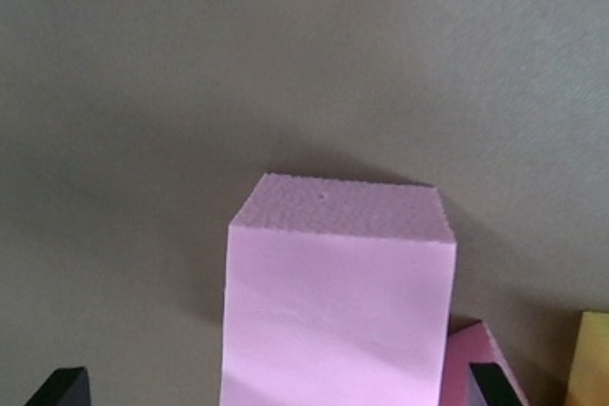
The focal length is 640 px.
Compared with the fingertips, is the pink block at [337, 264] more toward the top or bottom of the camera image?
top

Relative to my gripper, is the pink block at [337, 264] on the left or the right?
right

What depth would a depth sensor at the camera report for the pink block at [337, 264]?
165 mm

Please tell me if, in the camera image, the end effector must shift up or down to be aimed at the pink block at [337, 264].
up

